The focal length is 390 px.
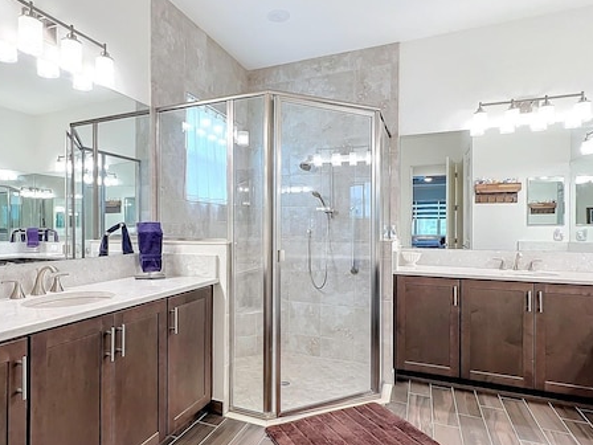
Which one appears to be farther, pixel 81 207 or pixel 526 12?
pixel 526 12

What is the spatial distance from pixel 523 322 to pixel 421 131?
1724mm

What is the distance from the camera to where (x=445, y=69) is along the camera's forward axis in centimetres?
356

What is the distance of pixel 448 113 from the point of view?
355 cm

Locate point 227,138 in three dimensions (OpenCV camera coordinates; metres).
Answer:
(-0.49, -0.58, 2.70)

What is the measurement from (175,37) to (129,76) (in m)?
0.72

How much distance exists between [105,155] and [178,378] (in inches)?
54.6

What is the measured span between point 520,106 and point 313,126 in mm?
1722

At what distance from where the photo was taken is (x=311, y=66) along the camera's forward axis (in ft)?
13.2

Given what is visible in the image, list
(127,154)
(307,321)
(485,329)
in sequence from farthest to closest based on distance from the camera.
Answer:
(307,321) > (485,329) > (127,154)

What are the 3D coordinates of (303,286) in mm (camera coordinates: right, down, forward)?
(48, 560, 3433)

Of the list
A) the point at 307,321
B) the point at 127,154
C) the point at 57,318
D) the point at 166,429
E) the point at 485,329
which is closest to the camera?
the point at 57,318

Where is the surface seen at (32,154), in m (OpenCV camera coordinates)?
(-1.35, -0.35, 1.88)

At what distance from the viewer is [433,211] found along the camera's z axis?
3.55 m

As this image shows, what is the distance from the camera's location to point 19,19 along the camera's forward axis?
1723 millimetres

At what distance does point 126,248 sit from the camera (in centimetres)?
247

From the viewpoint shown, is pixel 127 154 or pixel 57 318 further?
pixel 127 154

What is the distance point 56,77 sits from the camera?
196 cm

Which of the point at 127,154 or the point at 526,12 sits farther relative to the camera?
the point at 526,12

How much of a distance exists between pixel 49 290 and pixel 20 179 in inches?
22.4

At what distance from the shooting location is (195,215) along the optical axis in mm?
2851

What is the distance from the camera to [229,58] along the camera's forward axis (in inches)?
151

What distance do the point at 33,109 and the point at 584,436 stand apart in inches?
138
